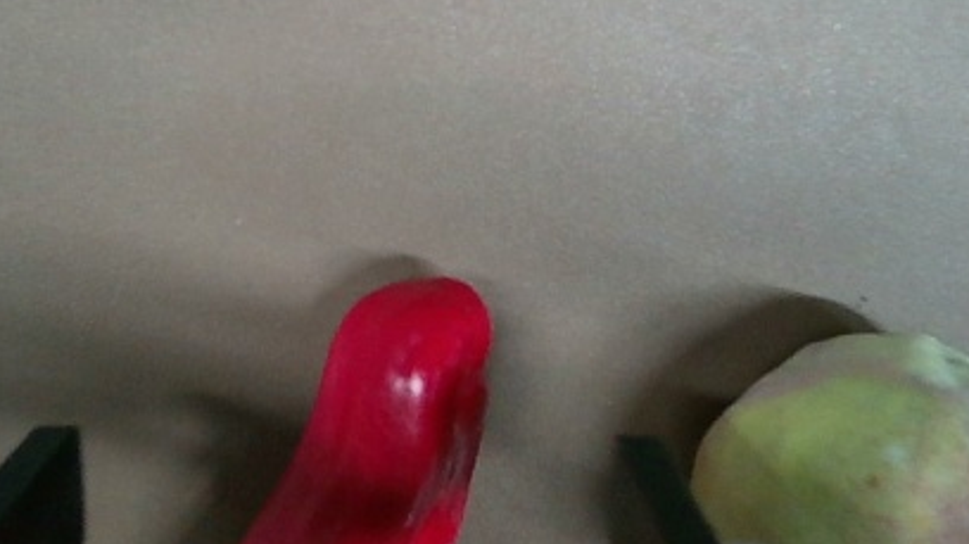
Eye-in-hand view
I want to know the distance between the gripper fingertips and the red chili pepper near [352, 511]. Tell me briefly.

Something like 1.9 cm.

